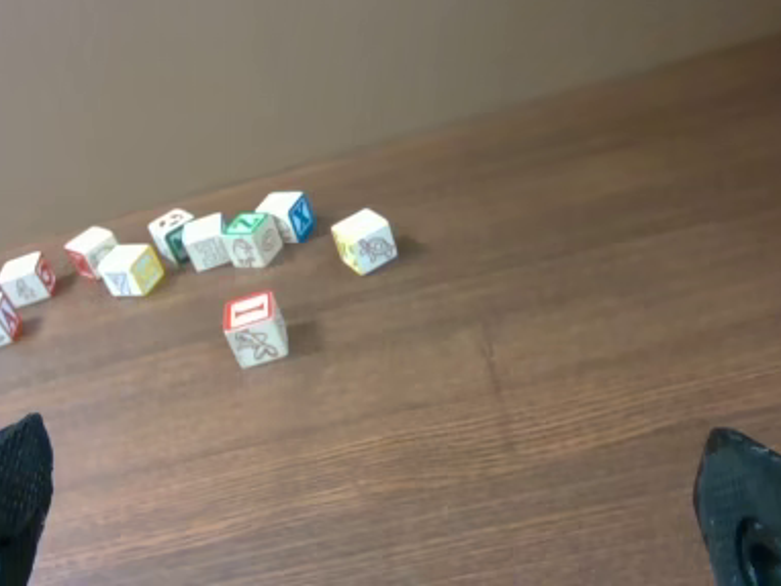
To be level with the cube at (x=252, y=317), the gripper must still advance 25.7 centimetres.
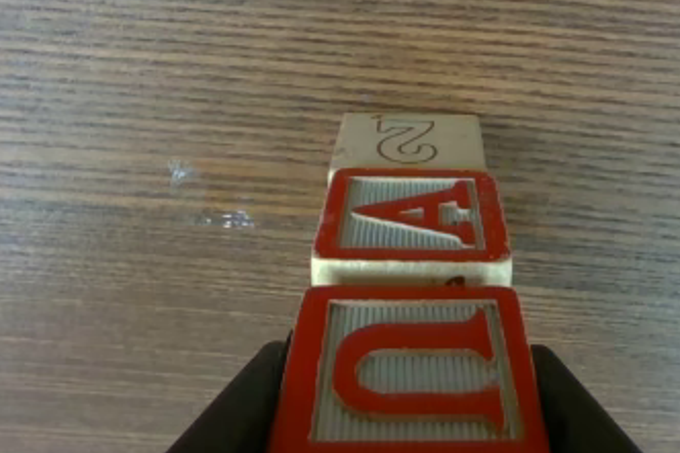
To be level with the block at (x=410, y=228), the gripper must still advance 1.7 centimetres.
